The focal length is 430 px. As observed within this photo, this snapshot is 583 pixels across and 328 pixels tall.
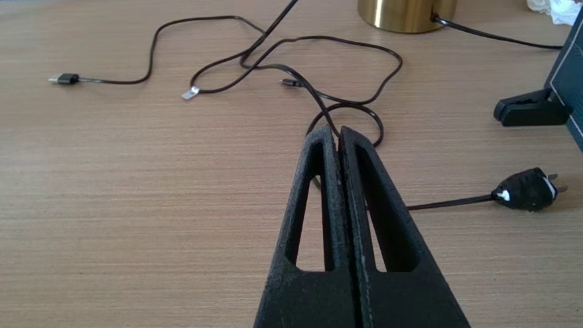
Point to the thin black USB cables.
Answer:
[274, 63]

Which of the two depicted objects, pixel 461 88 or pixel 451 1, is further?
pixel 451 1

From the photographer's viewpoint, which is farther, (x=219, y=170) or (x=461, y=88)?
(x=461, y=88)

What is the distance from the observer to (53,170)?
0.377 m

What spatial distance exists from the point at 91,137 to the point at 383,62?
0.302 metres

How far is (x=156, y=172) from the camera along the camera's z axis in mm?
369

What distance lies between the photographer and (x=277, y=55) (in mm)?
480

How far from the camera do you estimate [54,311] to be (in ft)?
0.957

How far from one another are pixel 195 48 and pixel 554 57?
39.7 centimetres

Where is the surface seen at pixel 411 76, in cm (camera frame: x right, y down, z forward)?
(12.5, -9.1, 44.5)

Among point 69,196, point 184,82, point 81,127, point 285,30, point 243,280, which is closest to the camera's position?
point 243,280

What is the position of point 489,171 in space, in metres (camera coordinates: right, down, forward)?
(0.168, 0.006, 0.361)

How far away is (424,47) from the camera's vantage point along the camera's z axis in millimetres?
478

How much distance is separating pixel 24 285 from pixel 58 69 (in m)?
0.264

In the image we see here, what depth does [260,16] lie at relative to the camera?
0.534m

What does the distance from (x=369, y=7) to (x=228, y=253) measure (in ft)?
1.113

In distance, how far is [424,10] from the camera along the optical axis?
18.61 inches

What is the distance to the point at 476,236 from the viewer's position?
320mm
